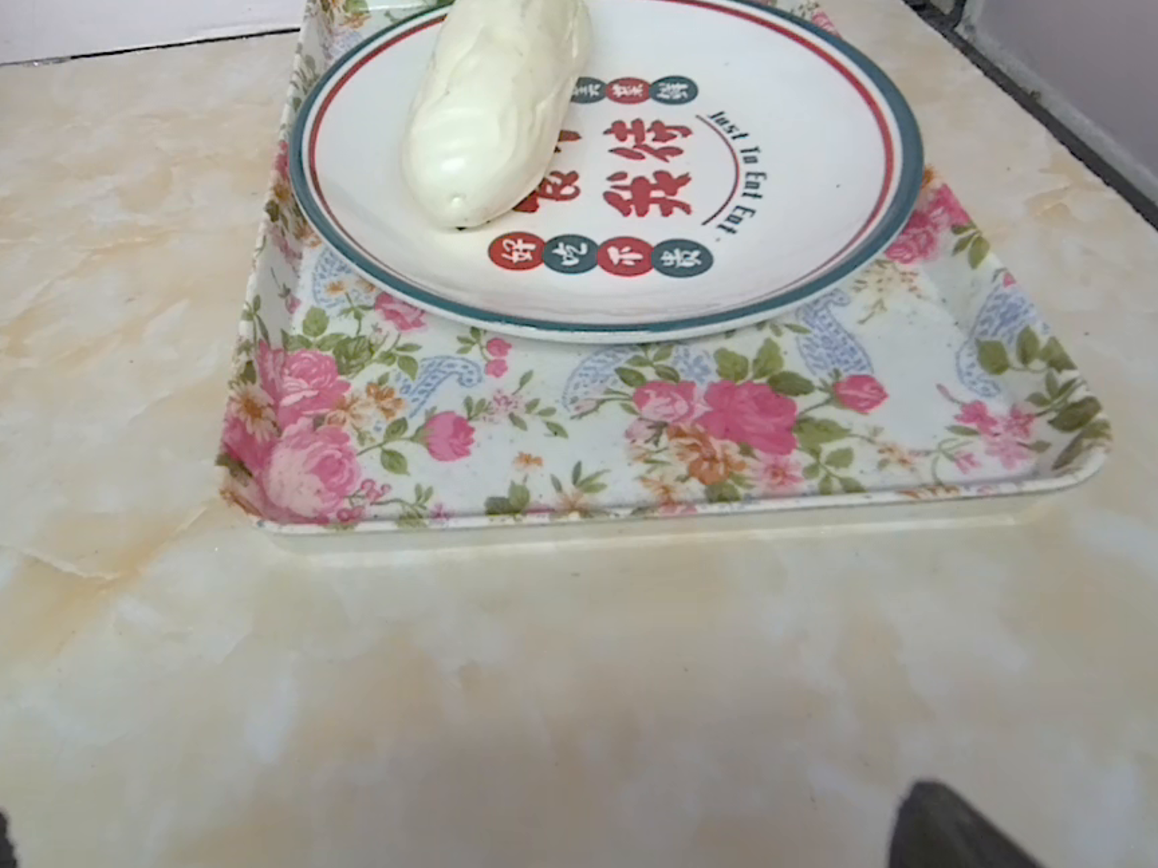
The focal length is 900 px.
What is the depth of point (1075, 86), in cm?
41.8
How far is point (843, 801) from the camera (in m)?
0.177
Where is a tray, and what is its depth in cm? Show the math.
Location: (906, 397)
Opposite edges: (238, 339), (1081, 375)
Apparent size = √((1081 - 238)² + (375 - 339)²) = 844 px
True size ≈ 22.2 cm
Distance from the camera = focal length · true size / apparent size = 900 · 22.2 / 844 = 23.7 cm
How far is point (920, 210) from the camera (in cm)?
28.5
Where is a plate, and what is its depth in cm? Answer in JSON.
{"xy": [728, 185], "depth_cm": 30.0}
